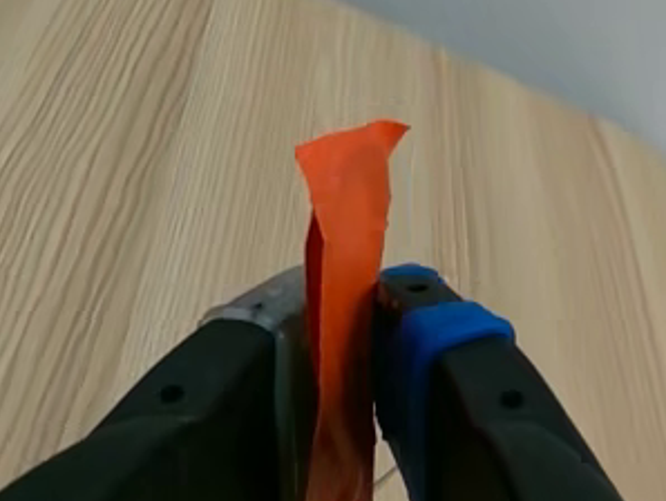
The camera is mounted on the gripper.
[request] please estimate depth for the orange tape seen at [345, 222]
[reply] 0.113m.
[request] Please tell me the depth of point [537, 305] as seen from the camera.
[reply] 0.522m.
[request] Depth reading at point [544, 332]?
[reply] 0.509m.
[request] Tell me the distance between the camera and point [624, 150].
[reply] 0.696m.
[request] please estimate depth for point [524, 34]
[reply] 0.740m.
